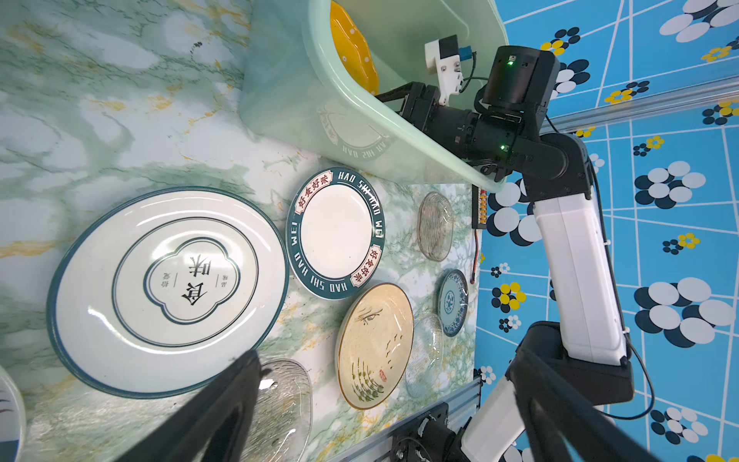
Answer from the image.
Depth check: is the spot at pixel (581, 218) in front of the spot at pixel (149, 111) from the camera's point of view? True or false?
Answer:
False.
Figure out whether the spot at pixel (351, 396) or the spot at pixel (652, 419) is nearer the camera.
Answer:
The spot at pixel (351, 396), by the look of it.
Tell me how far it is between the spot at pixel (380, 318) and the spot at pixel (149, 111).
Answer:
That's roughly 398 millimetres.
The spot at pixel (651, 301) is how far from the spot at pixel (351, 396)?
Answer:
approx 699 millimetres
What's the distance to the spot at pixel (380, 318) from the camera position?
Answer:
About 455 millimetres from the camera.
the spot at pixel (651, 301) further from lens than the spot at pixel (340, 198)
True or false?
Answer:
True.
